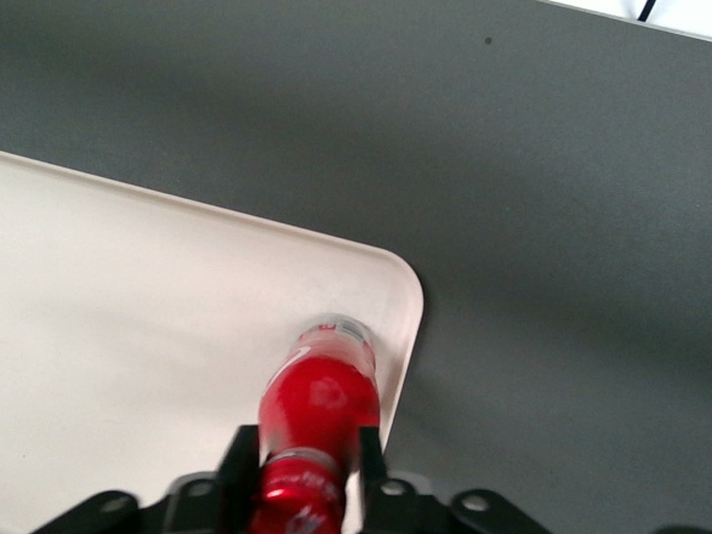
1. Identify whether the tray near column 84, row 352 is left or right of the gripper in the image.
It's left for the tray near column 84, row 352.
2. How far must the end effector travel sideways and vertically to aim directly at the bottle near column 314, row 408?
It needs 0.5 cm to the right and 1.5 cm up.
3. Robot, how far forward along the gripper's pointing direction is the tray near column 84, row 352 from your fingertips?
16.3 cm more.
